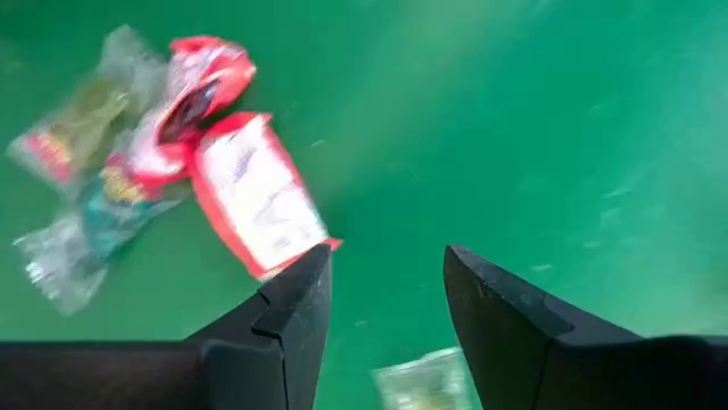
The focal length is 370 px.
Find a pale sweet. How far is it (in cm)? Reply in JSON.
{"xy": [427, 382], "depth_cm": 16.9}
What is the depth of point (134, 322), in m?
0.17
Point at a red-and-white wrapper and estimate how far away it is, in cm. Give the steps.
Position in the image: (256, 198)
Edge pixels: (209, 221), (299, 173)
Span in the image = √((299 - 209)² + (221 - 173)²) = 102 px
Physical span ≈ 4.2 cm
Depth = focal length × physical span / span in the image = 370 × 4.2 / 102 = 15.2 cm
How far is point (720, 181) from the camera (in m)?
0.18
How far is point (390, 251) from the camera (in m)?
0.17
